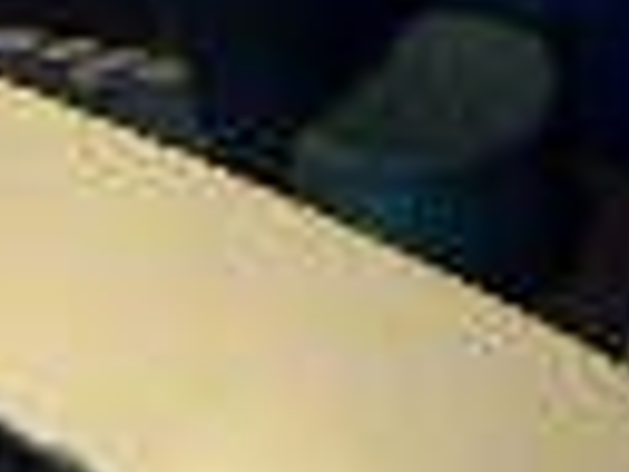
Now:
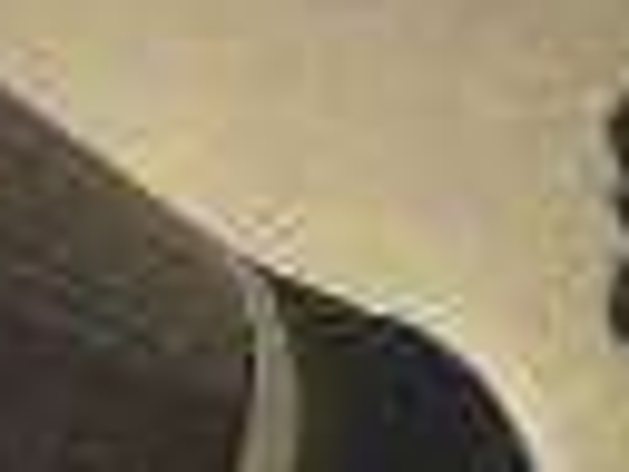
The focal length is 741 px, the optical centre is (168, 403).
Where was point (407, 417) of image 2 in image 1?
out of view
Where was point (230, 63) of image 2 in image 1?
out of view
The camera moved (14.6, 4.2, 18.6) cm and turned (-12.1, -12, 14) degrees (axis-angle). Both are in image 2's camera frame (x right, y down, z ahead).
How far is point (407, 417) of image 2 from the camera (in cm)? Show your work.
Same point in image 1: out of view, so can't triangulate
Estimated depth ≈ 11.9 cm
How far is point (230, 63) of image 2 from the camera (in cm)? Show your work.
Same point in image 1: out of view, so can't triangulate
Estimated depth ≈ 16.1 cm
